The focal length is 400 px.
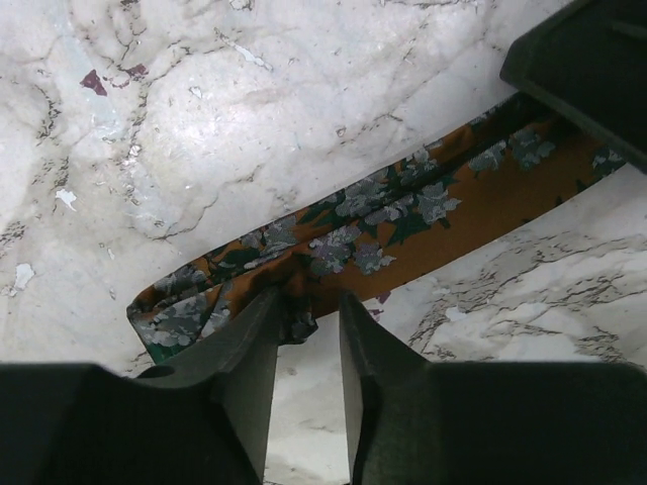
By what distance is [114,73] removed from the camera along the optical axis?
143 millimetres

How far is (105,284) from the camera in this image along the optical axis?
0.549 feet

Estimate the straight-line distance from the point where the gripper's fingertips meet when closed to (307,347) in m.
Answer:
0.037

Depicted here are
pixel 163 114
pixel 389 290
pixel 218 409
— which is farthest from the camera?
pixel 389 290

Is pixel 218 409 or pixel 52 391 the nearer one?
pixel 52 391

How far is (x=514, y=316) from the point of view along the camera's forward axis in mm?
171

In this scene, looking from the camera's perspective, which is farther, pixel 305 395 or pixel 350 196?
pixel 305 395

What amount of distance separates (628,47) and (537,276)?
9.2cm

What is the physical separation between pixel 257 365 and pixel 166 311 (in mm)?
72

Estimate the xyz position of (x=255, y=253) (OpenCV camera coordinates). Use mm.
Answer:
(-28, 2, 158)

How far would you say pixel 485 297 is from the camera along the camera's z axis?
0.551 feet

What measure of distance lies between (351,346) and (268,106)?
0.316ft

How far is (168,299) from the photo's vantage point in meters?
0.159

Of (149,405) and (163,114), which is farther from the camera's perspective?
(163,114)

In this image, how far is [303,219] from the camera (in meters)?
0.155

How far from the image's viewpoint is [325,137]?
0.149 meters

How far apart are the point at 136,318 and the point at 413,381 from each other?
0.474ft

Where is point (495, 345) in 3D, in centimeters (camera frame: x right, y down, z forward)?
(7.5, 4.3, 17.5)

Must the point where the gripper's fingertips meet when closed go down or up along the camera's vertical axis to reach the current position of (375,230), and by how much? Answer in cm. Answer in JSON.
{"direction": "up", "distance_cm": 2.5}

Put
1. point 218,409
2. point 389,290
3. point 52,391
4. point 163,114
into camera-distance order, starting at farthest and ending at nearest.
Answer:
point 389,290 → point 163,114 → point 218,409 → point 52,391

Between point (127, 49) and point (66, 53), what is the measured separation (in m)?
0.023

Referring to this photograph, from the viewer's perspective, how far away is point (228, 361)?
81 millimetres

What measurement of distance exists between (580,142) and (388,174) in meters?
0.068

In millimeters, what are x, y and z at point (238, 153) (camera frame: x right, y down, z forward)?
(-34, -36, 151)

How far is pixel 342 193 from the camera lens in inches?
6.04

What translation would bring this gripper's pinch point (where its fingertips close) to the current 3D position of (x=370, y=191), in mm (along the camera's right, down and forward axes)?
(23, -40, 2)

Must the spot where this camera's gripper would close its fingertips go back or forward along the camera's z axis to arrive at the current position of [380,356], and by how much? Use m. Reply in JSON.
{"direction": "back", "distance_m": 0.066}
